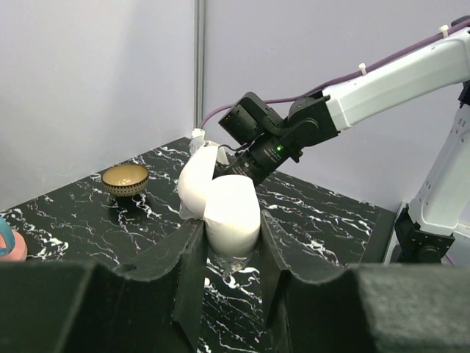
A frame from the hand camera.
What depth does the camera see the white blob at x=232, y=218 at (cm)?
11.7 centimeters.
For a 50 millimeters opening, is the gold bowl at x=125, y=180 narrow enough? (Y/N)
N.
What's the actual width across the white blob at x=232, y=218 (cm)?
2.5 centimeters.
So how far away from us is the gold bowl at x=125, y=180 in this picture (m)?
0.718 meters.
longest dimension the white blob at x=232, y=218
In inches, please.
1.4 inches.
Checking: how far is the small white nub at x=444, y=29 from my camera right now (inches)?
13.8 inches.
